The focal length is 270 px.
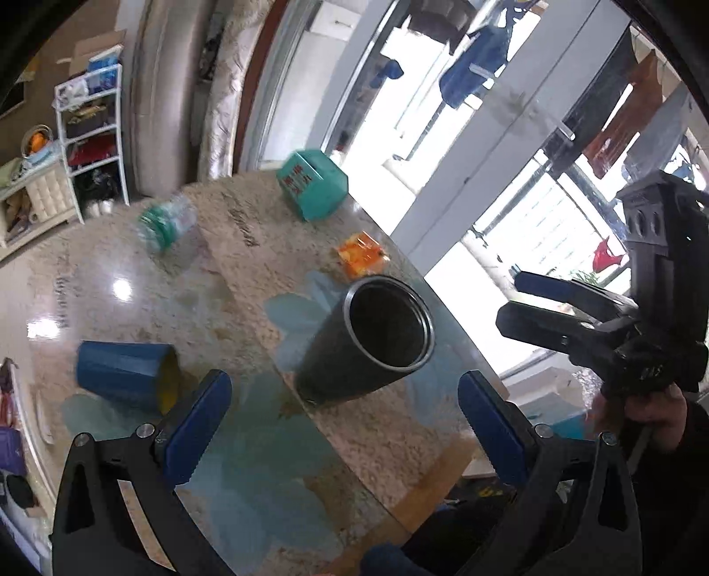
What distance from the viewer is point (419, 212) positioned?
765 millimetres

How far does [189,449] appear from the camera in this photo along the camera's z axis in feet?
0.217

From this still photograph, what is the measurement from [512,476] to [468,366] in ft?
1.321

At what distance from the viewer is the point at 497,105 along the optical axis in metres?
0.463

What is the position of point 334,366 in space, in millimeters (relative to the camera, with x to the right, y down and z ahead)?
(-11, 54, 199)

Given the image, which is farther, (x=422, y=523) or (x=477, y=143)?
(x=477, y=143)

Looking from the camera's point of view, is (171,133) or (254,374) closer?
(254,374)

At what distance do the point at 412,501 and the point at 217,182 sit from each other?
60.1 centimetres

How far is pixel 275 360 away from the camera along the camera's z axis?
315 millimetres

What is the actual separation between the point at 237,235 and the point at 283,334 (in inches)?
6.93

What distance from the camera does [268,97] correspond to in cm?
111.4

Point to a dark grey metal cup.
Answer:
(364, 341)

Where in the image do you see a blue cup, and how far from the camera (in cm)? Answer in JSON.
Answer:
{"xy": [126, 377], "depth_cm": 17.5}

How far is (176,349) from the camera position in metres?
0.269

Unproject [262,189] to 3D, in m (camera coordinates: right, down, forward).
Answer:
(-0.163, -0.197, 0.468)

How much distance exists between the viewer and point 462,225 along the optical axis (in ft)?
2.260

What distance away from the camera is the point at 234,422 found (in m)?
0.256

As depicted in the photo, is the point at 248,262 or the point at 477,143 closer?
the point at 248,262

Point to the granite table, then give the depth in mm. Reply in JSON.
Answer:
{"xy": [248, 465], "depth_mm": 235}

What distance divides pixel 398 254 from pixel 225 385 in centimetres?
45.2
